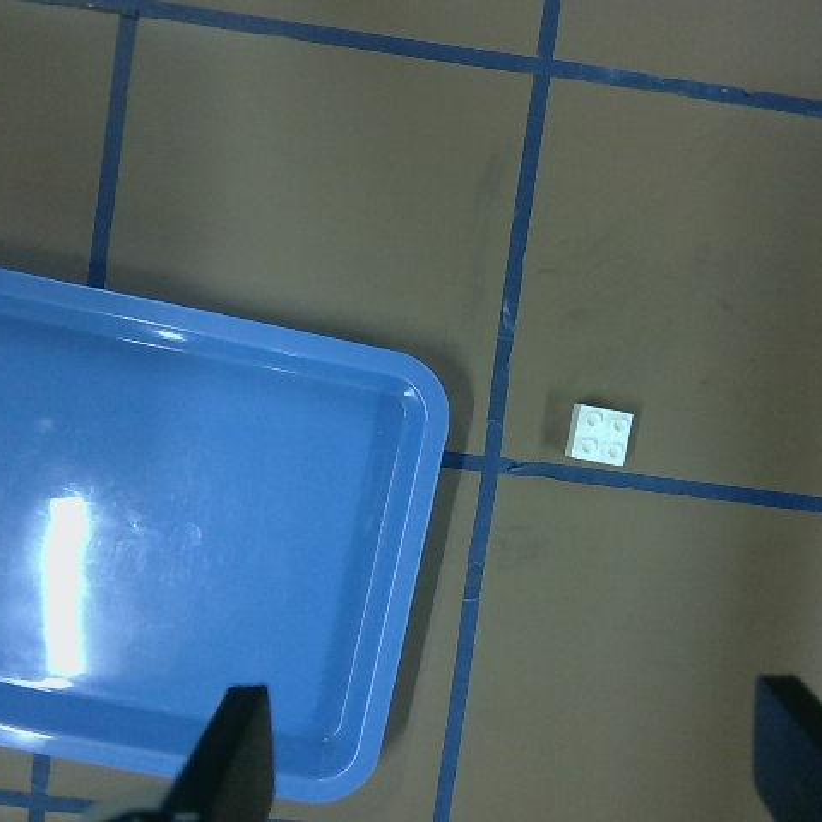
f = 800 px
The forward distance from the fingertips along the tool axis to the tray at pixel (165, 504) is 31.5 cm.
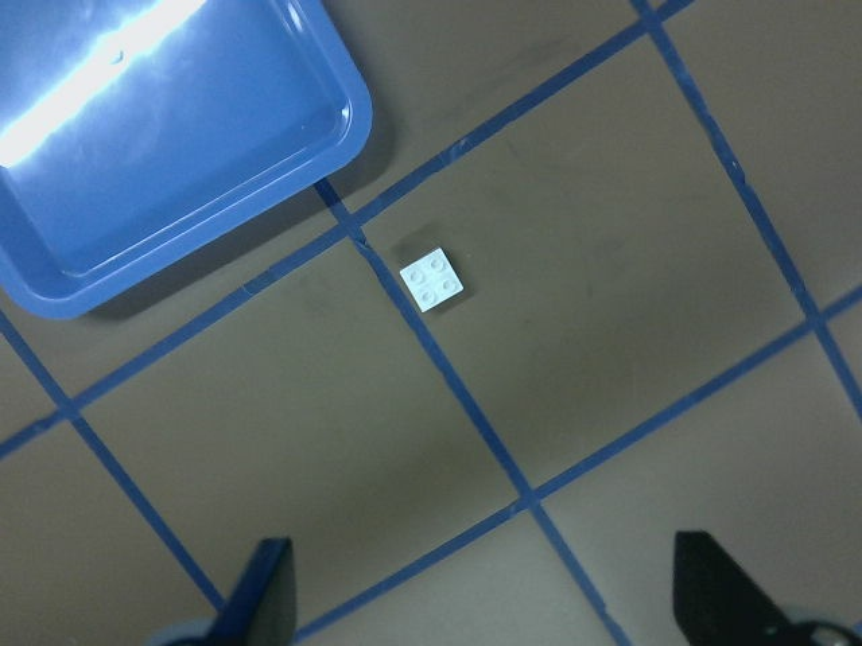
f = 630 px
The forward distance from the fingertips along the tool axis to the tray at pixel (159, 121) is 27.1 cm.
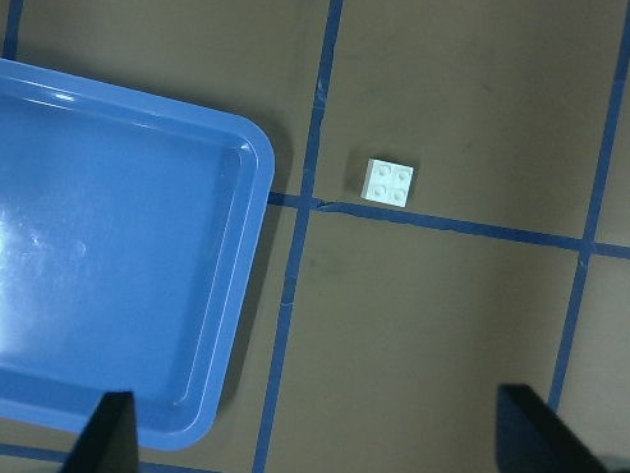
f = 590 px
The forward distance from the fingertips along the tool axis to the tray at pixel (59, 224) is 31.4 cm.
